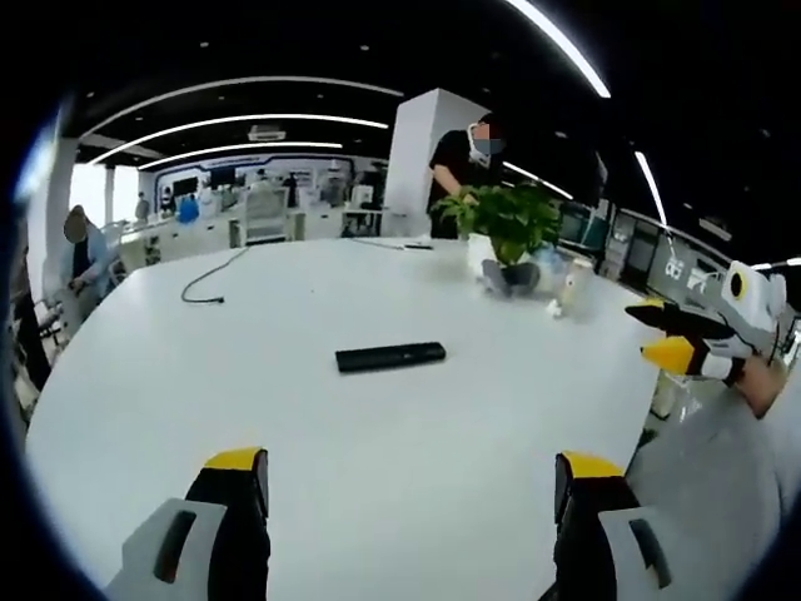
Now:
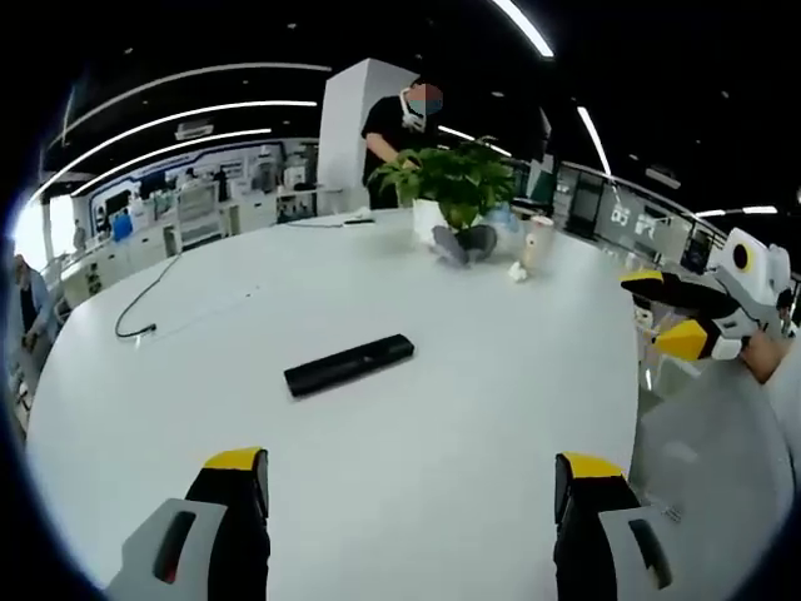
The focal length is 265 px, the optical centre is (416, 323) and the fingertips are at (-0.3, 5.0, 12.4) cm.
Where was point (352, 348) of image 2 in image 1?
[396, 346]
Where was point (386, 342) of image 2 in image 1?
[425, 346]
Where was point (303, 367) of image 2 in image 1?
[352, 351]
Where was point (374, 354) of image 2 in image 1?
[413, 353]
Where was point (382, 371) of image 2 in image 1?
[417, 367]
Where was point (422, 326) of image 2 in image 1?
[460, 341]
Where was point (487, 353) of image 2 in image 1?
[510, 370]
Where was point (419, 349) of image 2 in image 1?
[452, 356]
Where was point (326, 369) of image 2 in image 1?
[371, 357]
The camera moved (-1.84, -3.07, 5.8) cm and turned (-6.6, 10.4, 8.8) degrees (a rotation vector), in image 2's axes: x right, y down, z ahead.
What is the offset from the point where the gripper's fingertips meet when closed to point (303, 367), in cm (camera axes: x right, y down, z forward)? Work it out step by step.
Same point in image 1: (352, 351)
Lens distortion: too large to triangulate
Depth by eye ≈ 26.4 cm
Right of the camera ≈ -12.1 cm
Down from the camera ≈ 4.7 cm
From the fingertips = (right, down, depth) - fingertips = (-12.1, 4.7, 26.4) - (-0.3, 5.0, 12.4) = (-11.8, -0.3, 14.0) cm
Between the fingers? no
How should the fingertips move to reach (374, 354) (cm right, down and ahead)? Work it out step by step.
Same point in image 1: (413, 353)
Lens distortion: small
Without the rotation = (413, 353) rotated by (6.6, -10.4, -8.8) degrees = (367, 326)
Disparity in y = 326 - 354 = -28 px
Pixels from centre = 326 - 323 = 3 px
Depth = (focal length × move down - pixels from centre × move ahead) / disparity = (265 × (-3.07) - 3 × 5.8) / (-28) = (-813.55 - 17.4) / (-28) = -830.95 / (-28) = 29.7 cm
Right of the camera = (x - centre x) × depth / focal length = (374 - 416) × 29.7 / 265 = -4.7 cm
Down from the camera = (y - centre y) × depth / focal length = (354 - 323) × 29.7 / 265 = 3.5 cm
From the fingertips = (right, down, depth) - fingertips = (-4.7, 3.5, 29.7) - (-0.3, 5.0, 12.4) = (-4.4, -1.5, 17.3) cm
Between the fingers? no
